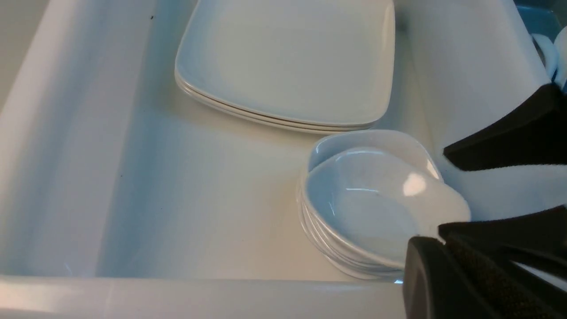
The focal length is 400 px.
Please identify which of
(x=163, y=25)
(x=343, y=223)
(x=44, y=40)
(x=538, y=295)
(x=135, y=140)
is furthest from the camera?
(x=163, y=25)

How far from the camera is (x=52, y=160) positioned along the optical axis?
27.5 centimetres

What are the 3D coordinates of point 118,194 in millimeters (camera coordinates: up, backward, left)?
(-28, -377, 157)

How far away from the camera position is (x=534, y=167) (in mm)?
313

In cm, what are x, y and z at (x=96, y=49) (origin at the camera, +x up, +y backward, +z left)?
(9.8, -34.4, 16.2)

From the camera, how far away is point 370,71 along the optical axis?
46.4cm

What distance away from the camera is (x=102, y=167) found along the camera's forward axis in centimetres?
36.9

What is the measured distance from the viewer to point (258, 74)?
1.451 feet

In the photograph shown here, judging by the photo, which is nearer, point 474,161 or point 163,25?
point 474,161

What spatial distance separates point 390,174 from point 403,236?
0.06m

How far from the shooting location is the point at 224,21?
469 millimetres

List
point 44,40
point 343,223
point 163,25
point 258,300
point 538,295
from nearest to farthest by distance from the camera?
point 538,295 → point 258,300 → point 44,40 → point 343,223 → point 163,25

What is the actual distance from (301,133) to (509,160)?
241 millimetres

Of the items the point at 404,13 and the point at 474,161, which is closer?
the point at 474,161

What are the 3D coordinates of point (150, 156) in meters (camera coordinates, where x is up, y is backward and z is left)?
(0.008, -0.402, 0.135)

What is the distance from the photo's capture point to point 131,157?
0.40 m

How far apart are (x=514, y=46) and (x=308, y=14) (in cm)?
24.1

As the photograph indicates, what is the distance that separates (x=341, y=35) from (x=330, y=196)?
0.23 metres

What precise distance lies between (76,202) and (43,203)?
0.166 feet

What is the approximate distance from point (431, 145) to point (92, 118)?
1.141 feet

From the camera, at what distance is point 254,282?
218 millimetres

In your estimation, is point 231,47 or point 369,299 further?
point 231,47

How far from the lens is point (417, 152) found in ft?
1.20
